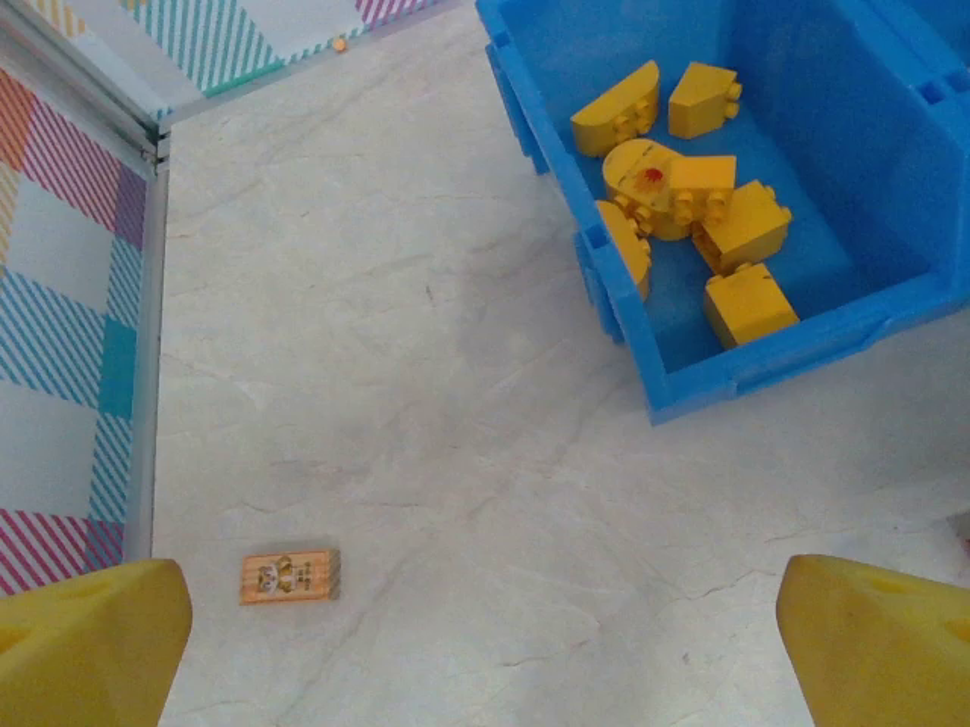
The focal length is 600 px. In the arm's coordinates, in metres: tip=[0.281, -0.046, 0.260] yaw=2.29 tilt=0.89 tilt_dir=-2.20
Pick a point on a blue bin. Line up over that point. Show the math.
Blue bin: at (854, 121)
Spot straight below the gripper: (605, 609)
Gap right in the picture ≈ 0.143 m
Gap up in the picture ≈ 0.211 m
Picture right, in the arm's axes = (cos(yaw), sin(yaw)) = (cos(2.29), sin(2.29)) = (-0.659, 0.752)
Picture up, in the arm's axes = (-sin(yaw), cos(yaw)) = (-0.752, -0.659)
Move = gap right · picture right + gap up · picture up = 0.143 · (-0.659, 0.752) + 0.211 · (-0.752, -0.659) = (-0.253, -0.032) m
Target = tip + move = (0.281, -0.046) + (-0.253, -0.032) = (0.028, -0.078) m
Distance to move = √((-0.253)² + (-0.032)²) = 0.255 m
Lined up before the move (within 0.02 m)? 0.255 ≥ 0.02, so no
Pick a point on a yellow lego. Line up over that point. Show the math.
Yellow lego: at (625, 112)
Spot straight below the gripper: (605, 609)
Gap right in the picture ≈ 0.042 m
Gap up in the picture ≈ 0.289 m
Picture right, in the arm's axes = (cos(yaw), sin(yaw)) = (cos(2.29), sin(2.29)) = (-0.659, 0.752)
Picture up, in the arm's axes = (-sin(yaw), cos(yaw)) = (-0.752, -0.659)
Move = gap right · picture right + gap up · picture up = 0.042 · (-0.659, 0.752) + 0.289 · (-0.752, -0.659) = (-0.245, -0.159) m
Target = tip + move = (0.281, -0.046) + (-0.245, -0.159) = (0.036, -0.205) m
Distance to move = √((-0.245)² + (-0.159)²) = 0.292 m
Lined up before the move (within 0.02 m)? 0.292 ≥ 0.02, so no
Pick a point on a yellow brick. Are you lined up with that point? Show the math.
Yellow brick: at (746, 306)
Spot straight below the gripper: (605, 609)
Gap right in the picture ≈ 0.088 m
Gap up in the picture ≈ 0.143 m
Picture right, in the arm's axes = (cos(yaw), sin(yaw)) = (cos(2.29), sin(2.29)) = (-0.659, 0.752)
Picture up, in the arm's axes = (-sin(yaw), cos(yaw)) = (-0.752, -0.659)
Move = gap right · picture right + gap up · picture up = 0.088 · (-0.659, 0.752) + 0.143 · (-0.752, -0.659) = (-0.166, -0.028) m
Target = tip + move = (0.281, -0.046) + (-0.166, -0.028) = (0.115, -0.074) m
Distance to move = √((-0.166)² + (-0.028)²) = 0.168 m
Lined up (within 0.02 m)? 0.168 ≥ 0.02, so no
